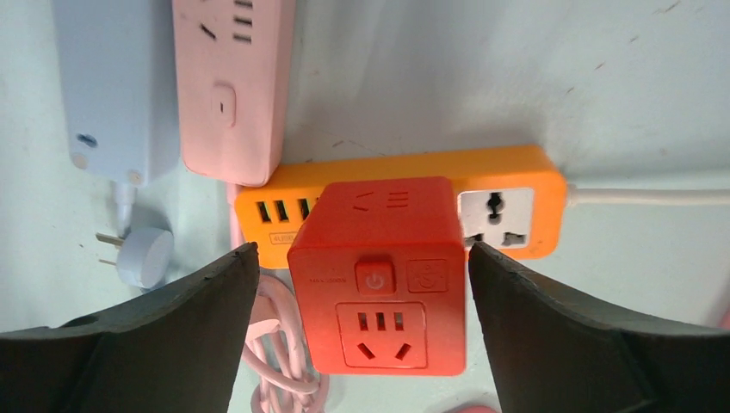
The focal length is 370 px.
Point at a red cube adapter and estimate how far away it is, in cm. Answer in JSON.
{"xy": [376, 253], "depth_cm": 11.9}
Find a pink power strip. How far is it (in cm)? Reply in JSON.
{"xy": [234, 33], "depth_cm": 14.9}
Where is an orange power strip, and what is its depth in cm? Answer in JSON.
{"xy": [275, 206], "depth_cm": 18.5}
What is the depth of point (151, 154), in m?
0.18
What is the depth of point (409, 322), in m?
0.13
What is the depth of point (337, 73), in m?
0.18
